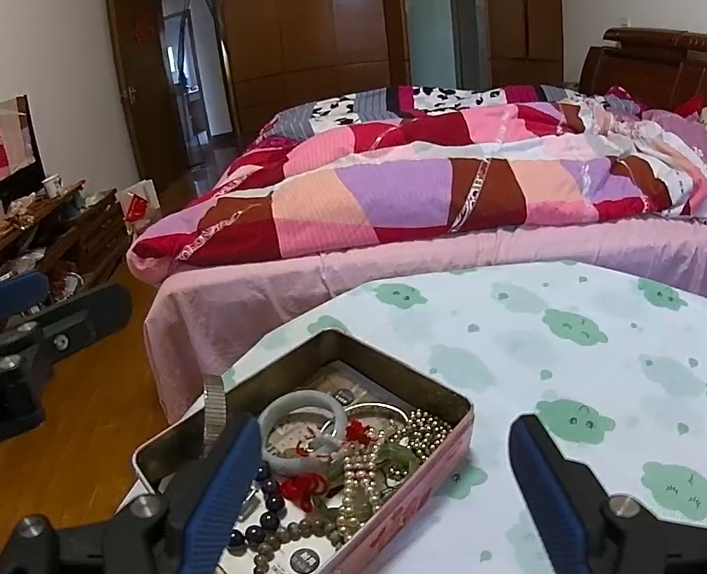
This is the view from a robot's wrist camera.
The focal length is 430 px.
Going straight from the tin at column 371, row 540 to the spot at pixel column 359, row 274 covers 69.7cm.
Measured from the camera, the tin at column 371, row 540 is 21.6cm away.
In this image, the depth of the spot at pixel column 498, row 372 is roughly 35.9cm.
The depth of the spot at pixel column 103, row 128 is 258.6cm.
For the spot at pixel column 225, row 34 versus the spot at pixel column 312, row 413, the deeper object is the spot at pixel column 225, row 34.
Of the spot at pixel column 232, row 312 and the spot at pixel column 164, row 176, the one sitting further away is the spot at pixel column 164, row 176.
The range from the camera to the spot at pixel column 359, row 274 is 89.1cm.
